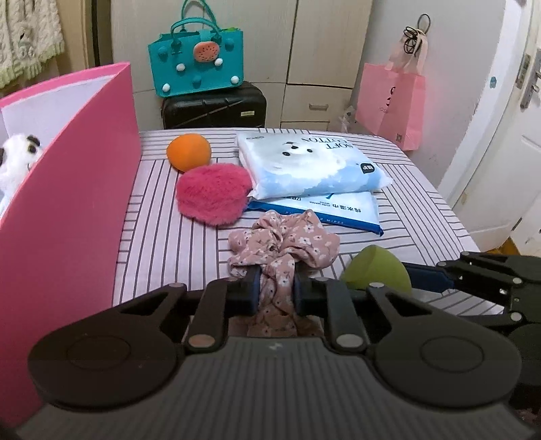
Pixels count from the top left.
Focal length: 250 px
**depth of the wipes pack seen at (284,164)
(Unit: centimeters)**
About 22 centimeters.

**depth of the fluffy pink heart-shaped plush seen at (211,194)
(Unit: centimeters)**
About 18 centimeters.

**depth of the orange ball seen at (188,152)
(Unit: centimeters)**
About 23 centimeters.

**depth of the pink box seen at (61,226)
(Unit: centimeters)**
About 9 centimeters.

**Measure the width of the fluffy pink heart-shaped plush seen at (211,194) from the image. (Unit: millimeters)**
I'd put it at 58 millimeters.

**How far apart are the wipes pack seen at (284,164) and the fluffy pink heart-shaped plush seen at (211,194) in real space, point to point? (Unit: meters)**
Somewhere around 0.07 meters.

